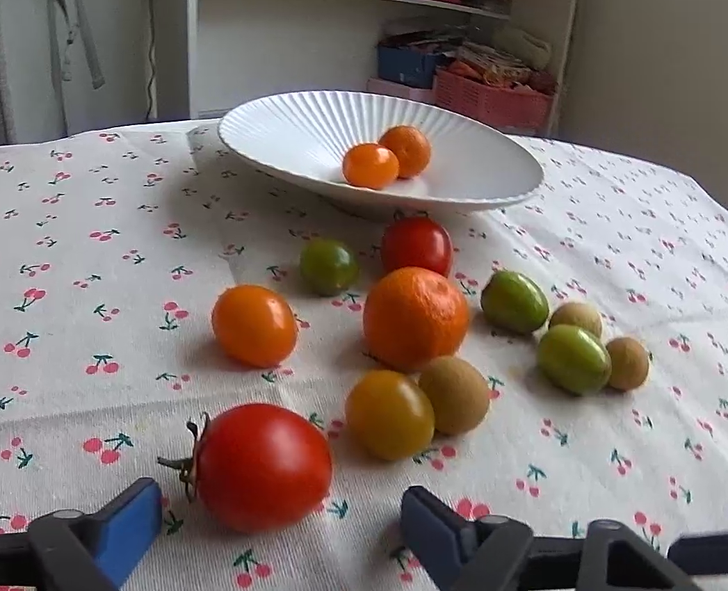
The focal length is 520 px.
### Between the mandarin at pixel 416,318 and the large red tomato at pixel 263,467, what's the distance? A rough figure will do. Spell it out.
Eighty-eight millimetres

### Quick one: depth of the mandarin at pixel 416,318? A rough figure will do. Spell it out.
One hundred ninety-four millimetres

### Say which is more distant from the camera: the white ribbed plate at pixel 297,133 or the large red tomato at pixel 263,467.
The white ribbed plate

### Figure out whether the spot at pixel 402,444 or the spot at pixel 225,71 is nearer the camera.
The spot at pixel 402,444

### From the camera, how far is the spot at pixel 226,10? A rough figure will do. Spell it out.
One thousand one hundred forty-six millimetres

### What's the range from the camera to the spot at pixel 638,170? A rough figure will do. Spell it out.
Five hundred forty-five millimetres

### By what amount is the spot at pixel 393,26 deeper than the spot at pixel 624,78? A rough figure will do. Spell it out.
Two hundred thirty-four millimetres

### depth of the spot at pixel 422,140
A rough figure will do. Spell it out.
Three hundred forty-six millimetres

